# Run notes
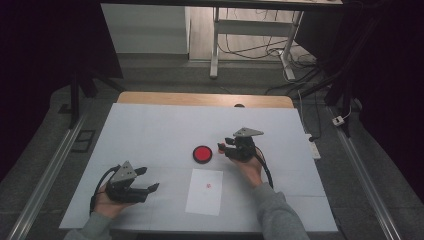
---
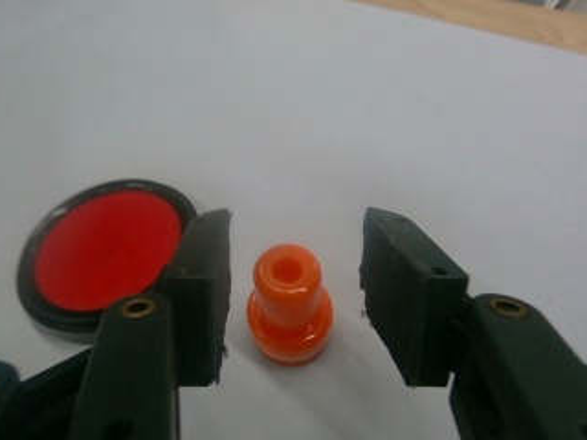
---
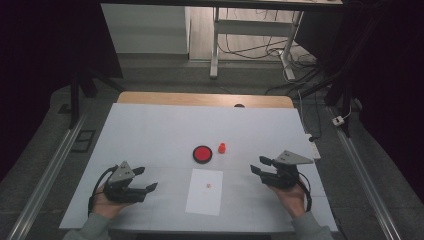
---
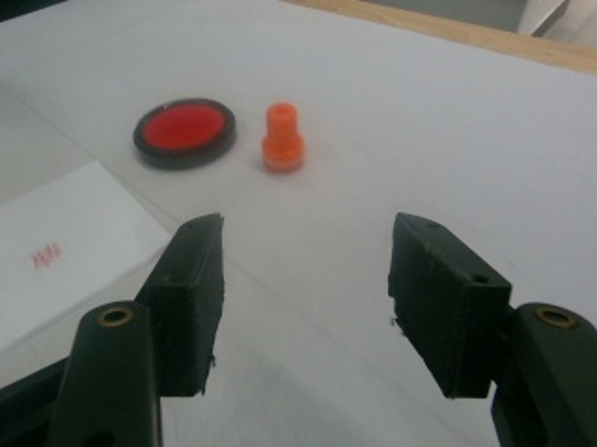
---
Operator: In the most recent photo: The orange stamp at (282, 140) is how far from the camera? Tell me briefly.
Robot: It's about 9.7 inches away.
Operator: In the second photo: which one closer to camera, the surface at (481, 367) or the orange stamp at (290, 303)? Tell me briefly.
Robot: The surface at (481, 367), it seems.
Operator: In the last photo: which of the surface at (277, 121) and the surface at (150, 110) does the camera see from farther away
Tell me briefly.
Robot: the surface at (150, 110)
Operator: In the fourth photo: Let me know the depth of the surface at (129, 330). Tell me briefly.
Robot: About 2.4 inches.
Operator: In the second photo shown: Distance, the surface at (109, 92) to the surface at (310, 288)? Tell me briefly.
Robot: roughly 7.8 inches
